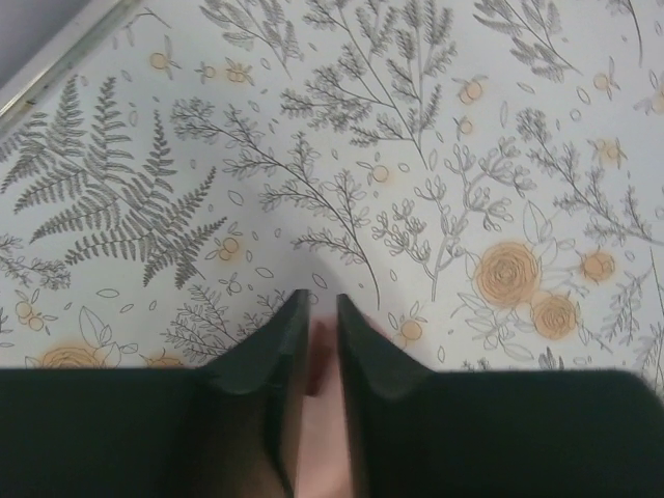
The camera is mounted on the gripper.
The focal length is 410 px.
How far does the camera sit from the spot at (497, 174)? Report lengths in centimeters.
approx. 23.2 centimeters
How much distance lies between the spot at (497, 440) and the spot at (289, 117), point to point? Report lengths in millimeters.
approx. 215 millimeters
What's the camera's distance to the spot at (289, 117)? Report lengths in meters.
approx. 0.223 meters
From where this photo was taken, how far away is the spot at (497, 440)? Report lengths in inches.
approx. 1.2 inches
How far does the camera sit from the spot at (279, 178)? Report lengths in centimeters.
approx. 22.8 centimeters
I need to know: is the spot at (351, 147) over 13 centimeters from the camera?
yes
